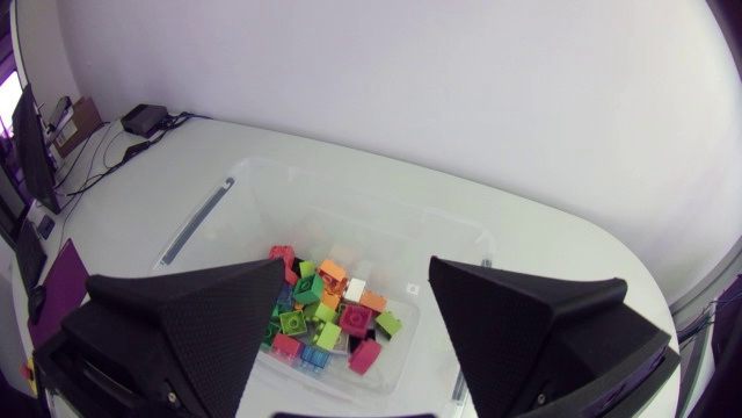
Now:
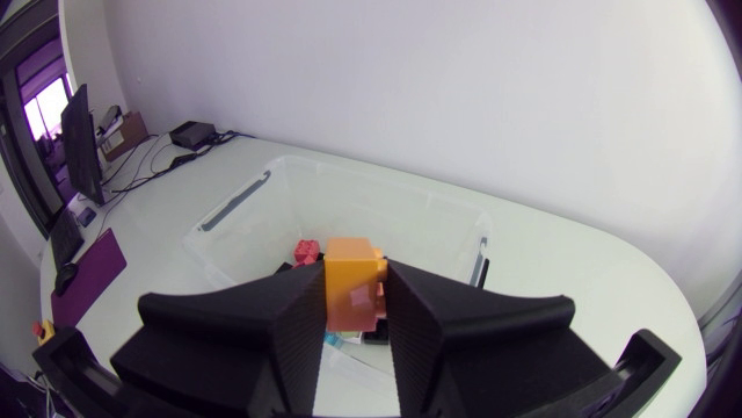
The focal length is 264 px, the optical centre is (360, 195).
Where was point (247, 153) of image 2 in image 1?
[204, 139]
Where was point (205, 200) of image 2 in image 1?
[163, 197]
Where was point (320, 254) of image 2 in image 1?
[296, 260]
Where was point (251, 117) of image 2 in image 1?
[205, 98]
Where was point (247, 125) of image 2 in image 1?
[203, 106]
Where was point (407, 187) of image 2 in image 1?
[399, 198]
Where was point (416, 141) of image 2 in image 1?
[389, 122]
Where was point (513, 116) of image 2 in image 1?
[497, 102]
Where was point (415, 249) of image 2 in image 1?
[404, 259]
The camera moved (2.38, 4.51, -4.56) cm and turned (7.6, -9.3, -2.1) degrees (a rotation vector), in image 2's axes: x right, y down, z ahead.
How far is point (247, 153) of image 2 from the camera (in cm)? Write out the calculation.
Match in image 1: (204, 139)
Lens distortion: too large to triangulate
Estimated depth: about 74.8 cm
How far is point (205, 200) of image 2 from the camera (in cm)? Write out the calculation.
Match in image 1: (163, 197)
Lens distortion: too large to triangulate
Estimated depth: about 58.2 cm
